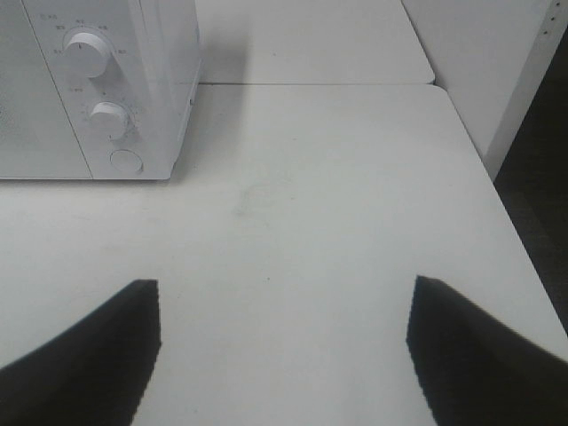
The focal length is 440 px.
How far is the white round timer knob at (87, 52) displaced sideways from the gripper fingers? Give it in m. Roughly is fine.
left 0.17 m

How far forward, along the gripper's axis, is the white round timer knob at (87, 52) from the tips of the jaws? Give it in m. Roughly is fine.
around 0.33 m

